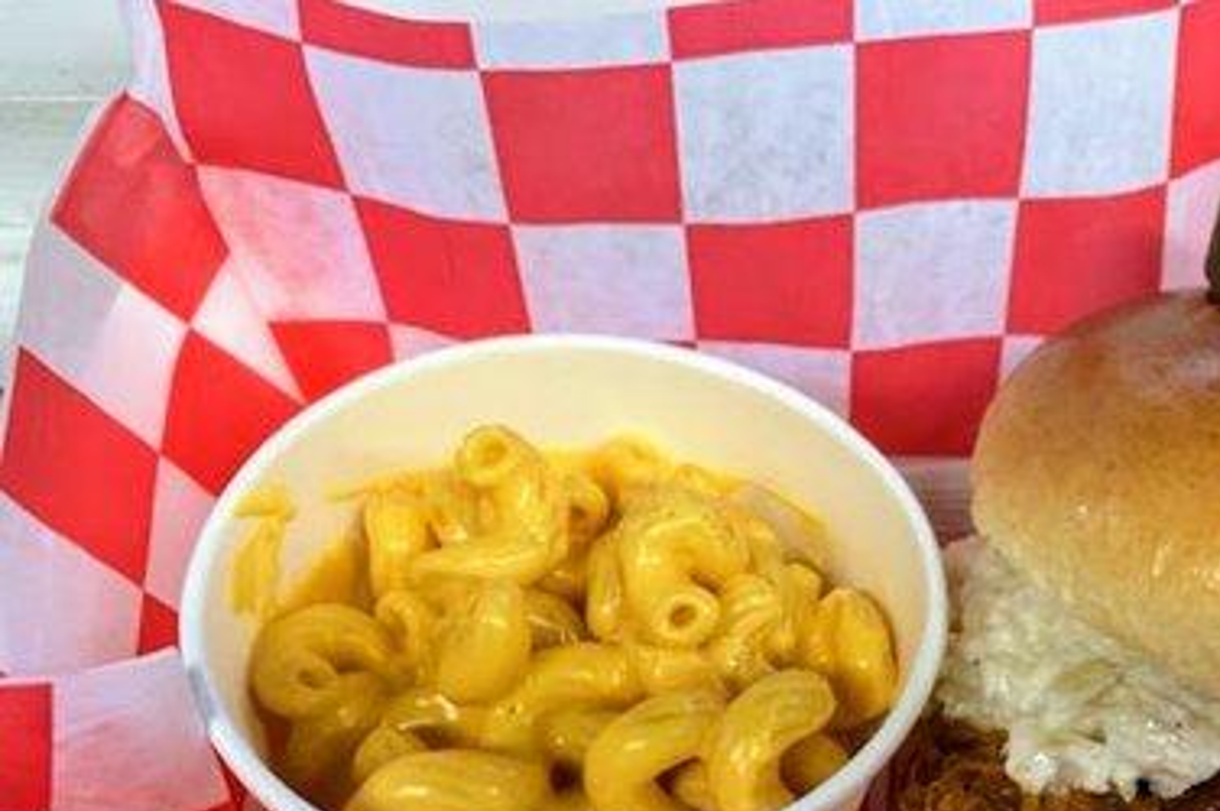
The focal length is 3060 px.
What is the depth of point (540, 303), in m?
0.519
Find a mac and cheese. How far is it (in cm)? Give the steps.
Location: (566, 656)
Opposite edges: (254, 669), (890, 650)
Apparent size = √((890 − 254)² + (669 − 650)²) = 636 px
Actual size ≈ 9.7 cm
Distance from the camera = focal length × actual size / apparent size = 3060 × 9.7 / 636 = 46.7 cm
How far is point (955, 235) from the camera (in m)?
0.511
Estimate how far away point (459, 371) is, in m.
0.498
